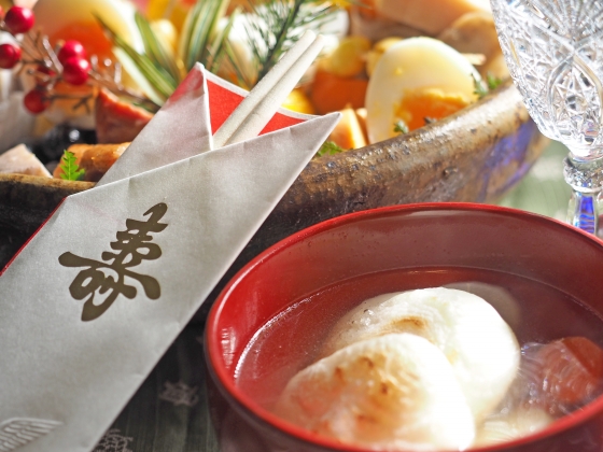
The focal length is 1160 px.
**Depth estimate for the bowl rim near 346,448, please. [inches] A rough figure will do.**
I'd say 11 inches.

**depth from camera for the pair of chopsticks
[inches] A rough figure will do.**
Looks like 15 inches.

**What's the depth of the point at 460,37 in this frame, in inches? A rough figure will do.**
Looks like 21 inches.

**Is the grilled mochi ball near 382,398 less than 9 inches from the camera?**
No.

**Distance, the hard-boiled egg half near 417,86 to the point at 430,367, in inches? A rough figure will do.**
About 8 inches apart.

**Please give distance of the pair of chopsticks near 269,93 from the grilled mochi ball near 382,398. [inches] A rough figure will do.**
That's roughly 5 inches.

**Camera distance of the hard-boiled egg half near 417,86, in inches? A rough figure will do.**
It's about 18 inches away.

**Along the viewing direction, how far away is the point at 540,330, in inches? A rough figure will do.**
I'd say 13 inches.

